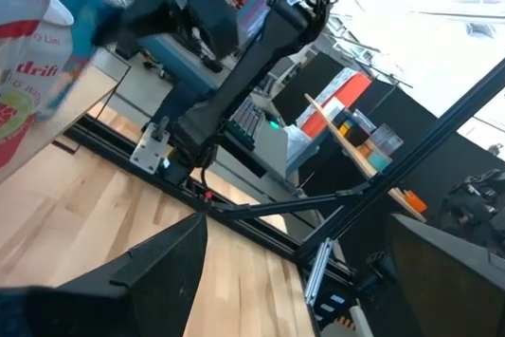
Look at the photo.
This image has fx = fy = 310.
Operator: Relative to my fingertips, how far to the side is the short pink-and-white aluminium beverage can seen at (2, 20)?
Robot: 4.1 in left
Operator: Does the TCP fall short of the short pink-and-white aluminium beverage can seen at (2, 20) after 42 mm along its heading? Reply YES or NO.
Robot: NO
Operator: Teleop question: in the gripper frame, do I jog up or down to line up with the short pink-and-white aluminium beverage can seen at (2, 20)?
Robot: up
